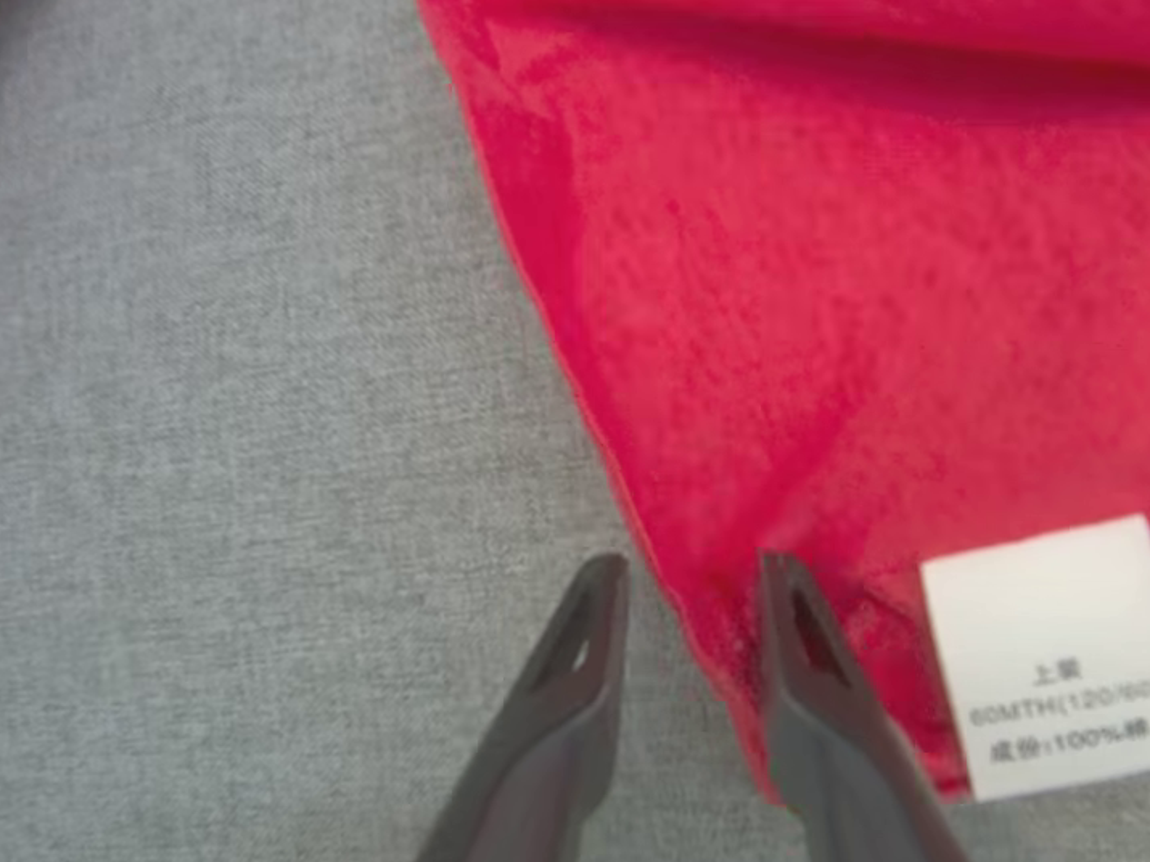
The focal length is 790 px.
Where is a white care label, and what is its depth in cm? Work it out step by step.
Position in the image: (1054, 629)
Edge pixels: (1033, 538), (1088, 781)
Size in pixels = √((1088 − 1033)² + (781 − 538)²) = 249 px
Actual size ≈ 3.1 cm
Depth = focal length × actual size / size in pixels = 790 × 3.1 / 249 = 9.8 cm
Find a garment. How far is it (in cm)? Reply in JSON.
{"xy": [1012, 259], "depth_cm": 10.4}
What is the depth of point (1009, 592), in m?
0.093
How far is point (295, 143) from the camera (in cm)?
13.4
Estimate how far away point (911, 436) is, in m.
0.104
